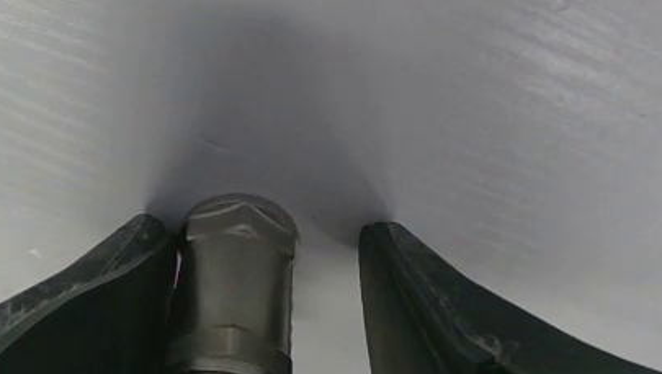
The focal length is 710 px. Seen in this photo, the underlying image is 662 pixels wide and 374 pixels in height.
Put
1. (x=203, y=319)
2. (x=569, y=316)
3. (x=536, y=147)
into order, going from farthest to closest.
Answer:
(x=569, y=316) > (x=536, y=147) > (x=203, y=319)

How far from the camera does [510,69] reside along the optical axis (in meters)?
0.131

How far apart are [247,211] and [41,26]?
5.3 cm

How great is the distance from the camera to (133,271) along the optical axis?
0.108 meters

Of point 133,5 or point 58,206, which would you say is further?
point 58,206

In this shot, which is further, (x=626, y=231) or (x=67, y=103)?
(x=626, y=231)

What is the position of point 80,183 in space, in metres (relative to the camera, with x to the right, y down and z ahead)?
(-0.053, -0.001, 0.145)

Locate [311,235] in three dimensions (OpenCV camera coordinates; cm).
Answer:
(-0.5, 1.0, 15.6)

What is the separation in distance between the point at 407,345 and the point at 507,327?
0.059 ft

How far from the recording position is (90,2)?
0.391 feet

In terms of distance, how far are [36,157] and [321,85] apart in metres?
0.061

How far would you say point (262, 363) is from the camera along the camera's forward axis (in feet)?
0.365

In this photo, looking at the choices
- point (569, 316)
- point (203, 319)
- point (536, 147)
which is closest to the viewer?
point (203, 319)

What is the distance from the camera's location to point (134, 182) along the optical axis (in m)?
0.145

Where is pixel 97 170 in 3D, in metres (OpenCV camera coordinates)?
(-0.049, -0.003, 0.143)

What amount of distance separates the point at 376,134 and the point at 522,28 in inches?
1.32

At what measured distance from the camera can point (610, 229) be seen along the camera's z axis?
15.7 cm

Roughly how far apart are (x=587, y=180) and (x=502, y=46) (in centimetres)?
3.8

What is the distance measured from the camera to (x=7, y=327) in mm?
80

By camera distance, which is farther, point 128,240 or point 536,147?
point 536,147

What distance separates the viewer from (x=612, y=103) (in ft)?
0.446

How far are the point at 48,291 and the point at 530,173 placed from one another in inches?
3.77

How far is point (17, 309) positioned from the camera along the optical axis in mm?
88
